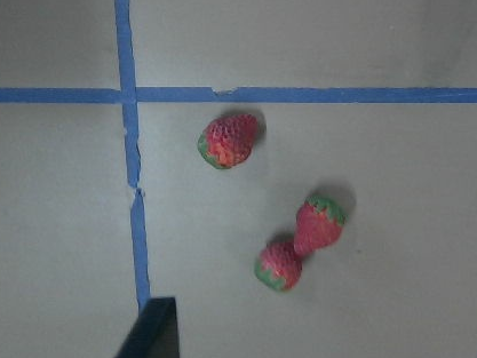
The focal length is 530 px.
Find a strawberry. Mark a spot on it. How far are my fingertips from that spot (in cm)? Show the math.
Where the fingertips would meet: at (335, 307), depth ≈ 16.0 cm
Strawberry: at (227, 140), depth ≈ 31.8 cm
Ahead = object depth - fingertip depth = 31.8 - 16.0 = 15.8 cm
Right of the fingertips ≈ -5.3 cm
Down from the fingertips ≈ -4.4 cm
Total distance = √(ahead² + right² + down²) = √(15.8² + (-5.3)² + (-4.4)²) = 17.2 cm
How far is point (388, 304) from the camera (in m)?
0.372
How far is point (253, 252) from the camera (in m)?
0.366
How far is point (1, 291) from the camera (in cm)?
37.7
